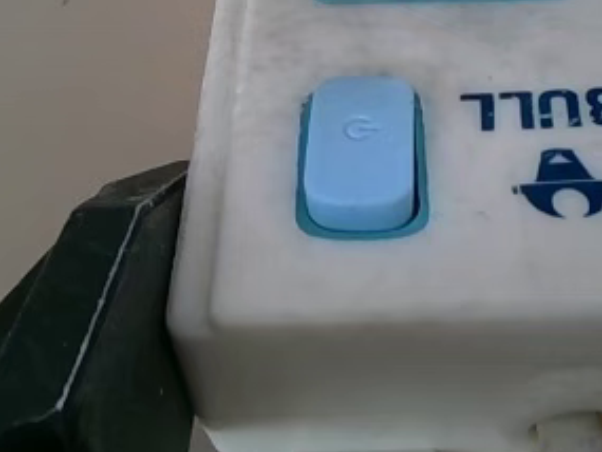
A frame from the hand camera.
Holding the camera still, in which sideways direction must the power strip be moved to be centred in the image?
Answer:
Left.
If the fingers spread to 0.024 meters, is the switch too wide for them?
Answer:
No.
